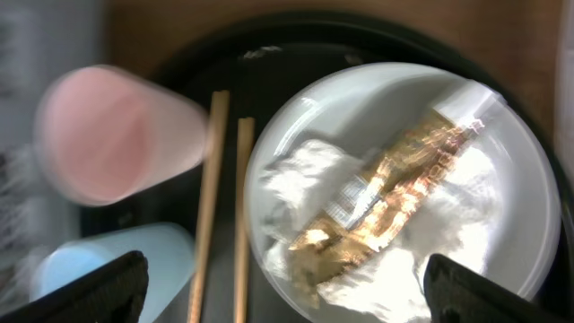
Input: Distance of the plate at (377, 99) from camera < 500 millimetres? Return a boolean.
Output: True
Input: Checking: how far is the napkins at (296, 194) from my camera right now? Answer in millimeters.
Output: 221
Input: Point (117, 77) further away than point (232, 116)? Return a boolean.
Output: False
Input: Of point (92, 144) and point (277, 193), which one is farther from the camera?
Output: point (277, 193)
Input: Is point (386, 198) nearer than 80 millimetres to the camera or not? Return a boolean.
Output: False
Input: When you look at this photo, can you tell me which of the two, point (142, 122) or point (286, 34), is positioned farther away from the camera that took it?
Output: point (286, 34)
